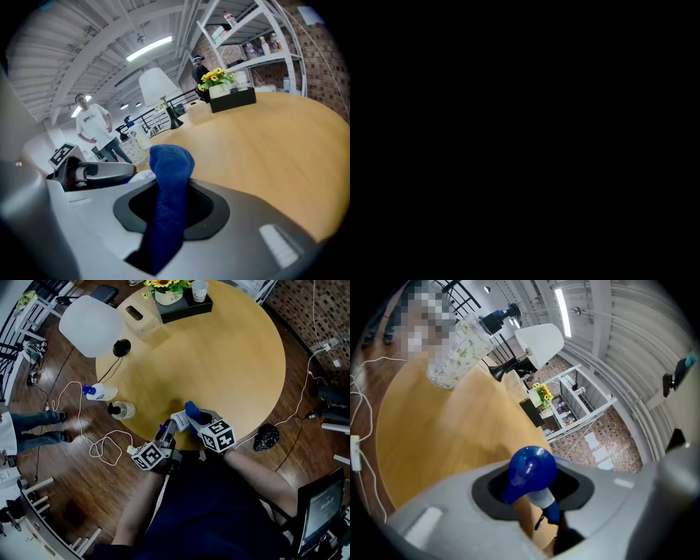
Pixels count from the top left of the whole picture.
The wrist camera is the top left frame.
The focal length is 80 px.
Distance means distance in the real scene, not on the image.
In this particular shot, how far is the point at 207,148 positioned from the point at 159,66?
4348mm

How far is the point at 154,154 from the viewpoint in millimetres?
94

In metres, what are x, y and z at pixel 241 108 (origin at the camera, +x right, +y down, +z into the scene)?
(0.335, -0.143, 0.328)

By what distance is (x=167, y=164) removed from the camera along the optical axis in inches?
3.38

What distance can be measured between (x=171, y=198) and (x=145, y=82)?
0.487 metres

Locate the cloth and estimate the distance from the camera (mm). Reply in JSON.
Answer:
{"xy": [170, 175], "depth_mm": 79}

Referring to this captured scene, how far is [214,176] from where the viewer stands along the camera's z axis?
149mm

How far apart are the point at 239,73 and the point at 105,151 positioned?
171.3 centimetres

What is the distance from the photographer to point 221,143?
218 millimetres

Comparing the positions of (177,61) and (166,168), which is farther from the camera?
(177,61)

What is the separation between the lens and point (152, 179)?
3.50 inches

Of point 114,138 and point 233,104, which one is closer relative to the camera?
point 233,104

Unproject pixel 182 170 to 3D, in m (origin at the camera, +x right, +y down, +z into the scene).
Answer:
(0.009, 0.035, 0.084)

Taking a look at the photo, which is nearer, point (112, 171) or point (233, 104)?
point (112, 171)

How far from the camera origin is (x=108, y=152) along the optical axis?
3.685 ft

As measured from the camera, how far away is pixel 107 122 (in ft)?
3.846

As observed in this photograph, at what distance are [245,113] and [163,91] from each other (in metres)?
0.387

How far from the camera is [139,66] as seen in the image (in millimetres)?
2351
